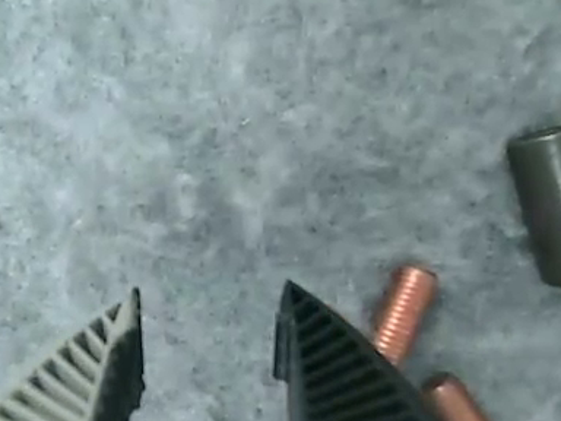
(1) Camera distance of the spot at x=536, y=97, in cm?
Solution: ~15.4cm
(2) Guess how far the spot at x=358, y=244 is from the lens. Report lengths in cm.
Solution: ~14.9cm
(3) Quick one: depth of the spot at x=218, y=336, in cm?
Solution: ~14.6cm
(4) Along the viewing direction, how far away is the spot at x=81, y=167, in cm?
Solution: ~13.9cm
(5) what depth is the spot at x=212, y=110 at
Report lengths in cm.
Solution: ~14.1cm
